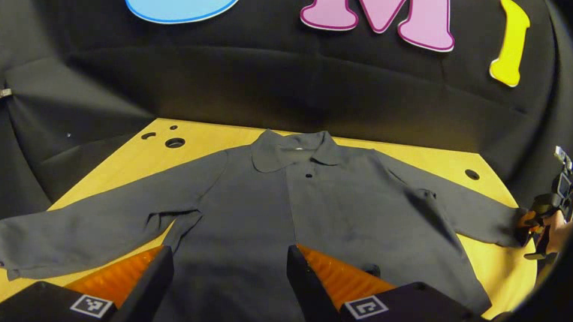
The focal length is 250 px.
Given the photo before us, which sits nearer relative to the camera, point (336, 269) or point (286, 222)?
point (336, 269)

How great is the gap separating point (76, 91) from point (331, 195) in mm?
798

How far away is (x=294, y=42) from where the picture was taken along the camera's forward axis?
1.421ft

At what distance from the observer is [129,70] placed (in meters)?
0.505

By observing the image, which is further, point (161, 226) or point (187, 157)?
point (187, 157)

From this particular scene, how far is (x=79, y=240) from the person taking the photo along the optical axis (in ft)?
0.879

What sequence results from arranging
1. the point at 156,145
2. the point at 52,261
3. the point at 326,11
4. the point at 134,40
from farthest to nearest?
the point at 156,145, the point at 134,40, the point at 326,11, the point at 52,261

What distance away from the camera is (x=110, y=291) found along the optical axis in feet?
0.248

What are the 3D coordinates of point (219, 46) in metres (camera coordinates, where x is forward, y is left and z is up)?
(0.449, 0.134, 0.280)

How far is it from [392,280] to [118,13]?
2.674 ft

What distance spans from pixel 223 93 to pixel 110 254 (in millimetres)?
475

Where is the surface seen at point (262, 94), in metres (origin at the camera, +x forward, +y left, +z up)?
(0.551, 0.053, 0.180)

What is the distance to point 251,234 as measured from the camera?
1.135 ft

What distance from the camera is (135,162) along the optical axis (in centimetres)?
49.3

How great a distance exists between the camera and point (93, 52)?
1.455 feet

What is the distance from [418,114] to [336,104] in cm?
22.5

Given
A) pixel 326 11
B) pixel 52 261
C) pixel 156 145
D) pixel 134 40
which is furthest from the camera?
pixel 156 145

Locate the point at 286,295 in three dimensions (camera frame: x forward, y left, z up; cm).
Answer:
(25.9, -1.1, -19.0)

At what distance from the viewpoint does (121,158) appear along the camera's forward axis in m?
0.500

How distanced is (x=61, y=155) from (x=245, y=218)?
2.276 feet

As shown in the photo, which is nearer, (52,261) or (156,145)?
(52,261)

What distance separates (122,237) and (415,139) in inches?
28.52

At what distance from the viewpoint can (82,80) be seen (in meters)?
0.505
